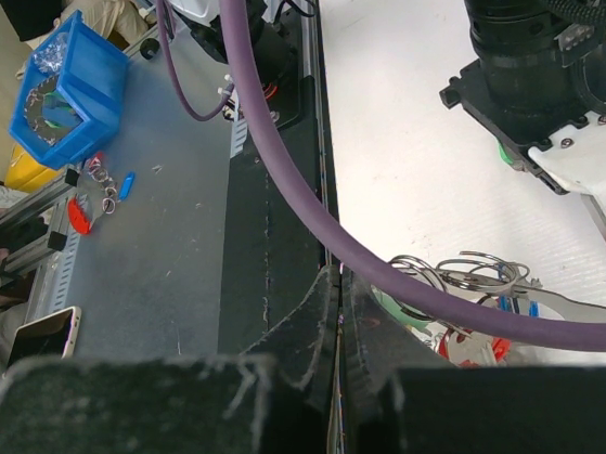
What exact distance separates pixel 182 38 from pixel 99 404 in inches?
34.50

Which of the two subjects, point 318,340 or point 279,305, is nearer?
point 318,340

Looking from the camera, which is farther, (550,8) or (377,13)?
(377,13)

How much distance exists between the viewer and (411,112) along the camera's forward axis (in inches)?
17.22

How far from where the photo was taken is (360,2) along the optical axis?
0.551 meters

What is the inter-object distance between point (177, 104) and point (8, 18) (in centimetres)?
268.6

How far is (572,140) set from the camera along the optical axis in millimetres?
202

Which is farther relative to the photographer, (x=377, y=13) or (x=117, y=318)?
(x=117, y=318)

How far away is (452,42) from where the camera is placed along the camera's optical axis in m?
0.437

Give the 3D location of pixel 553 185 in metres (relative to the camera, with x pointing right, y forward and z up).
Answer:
(0.120, 0.212, 0.020)

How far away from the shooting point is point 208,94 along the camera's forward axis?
69.0 cm

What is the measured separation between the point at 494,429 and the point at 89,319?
2.324 feet

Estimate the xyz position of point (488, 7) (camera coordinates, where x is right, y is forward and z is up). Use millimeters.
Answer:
(78, 187, 92)

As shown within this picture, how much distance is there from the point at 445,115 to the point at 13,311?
917mm

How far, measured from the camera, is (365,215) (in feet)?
1.394

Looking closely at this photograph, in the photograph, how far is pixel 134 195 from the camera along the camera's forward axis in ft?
2.341

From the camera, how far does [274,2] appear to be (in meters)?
0.675

